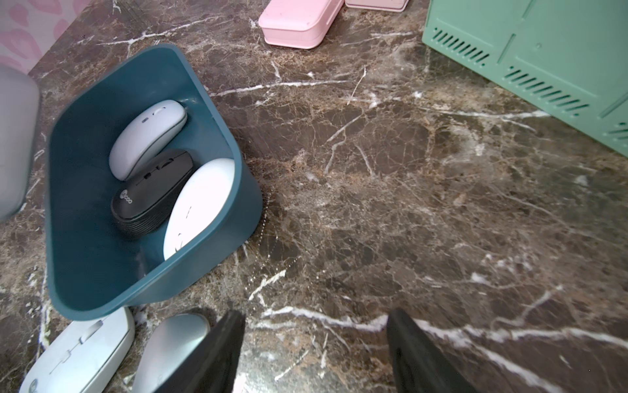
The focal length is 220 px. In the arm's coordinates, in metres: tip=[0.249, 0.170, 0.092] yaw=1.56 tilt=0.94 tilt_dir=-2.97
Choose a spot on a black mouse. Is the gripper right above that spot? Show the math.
Black mouse: pixel (153, 190)
Going straight down, the gripper lands at: (337, 318)
Gap right in the image ≈ -0.174 m
Gap up in the image ≈ 0.103 m
Image right, in the arm's axes = (cos(yaw), sin(yaw)) = (cos(1.56), sin(1.56)) = (0.011, 1.000)
Image up, in the arm's axes = (-sin(yaw), cos(yaw)) = (-1.000, 0.011)
Move = gap right · image right + gap up · image up = -0.174 · (0.011, 1.000) + 0.103 · (-1.000, 0.011) = (-0.105, -0.173) m
Goal = tip + move = (0.249, 0.170) + (-0.105, -0.173) = (0.144, -0.003) m
Distance to move = √((-0.105)² + (-0.173)²) = 0.202 m
Lined up (within 0.02 m)? 0.202 ≥ 0.02, so no
